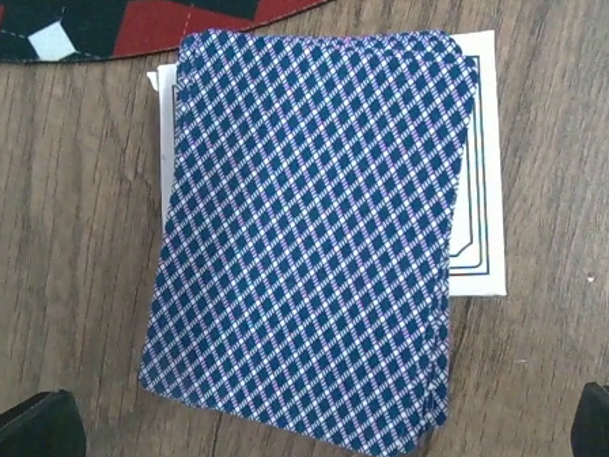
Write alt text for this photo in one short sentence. A stack of patterned playing cards lies on top of a white box on a wooden surface.
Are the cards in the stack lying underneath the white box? No, they're on top of it.
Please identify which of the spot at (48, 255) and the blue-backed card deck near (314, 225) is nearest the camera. The spot at (48, 255) and the blue-backed card deck near (314, 225) differ in depth, and the closer of them is the blue-backed card deck near (314, 225).
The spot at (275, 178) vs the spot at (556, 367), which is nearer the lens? The spot at (275, 178) and the spot at (556, 367) differ in depth, and the closer of them is the spot at (275, 178).
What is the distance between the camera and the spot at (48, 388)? The depth at the spot at (48, 388) is 0.175 m.
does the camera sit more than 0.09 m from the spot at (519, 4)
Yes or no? Yes.
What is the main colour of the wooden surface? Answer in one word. Brown
